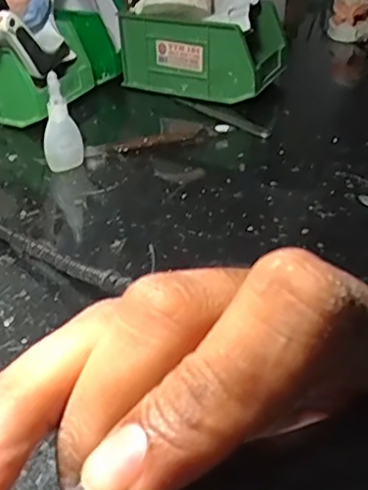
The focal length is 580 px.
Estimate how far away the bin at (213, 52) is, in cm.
66.6
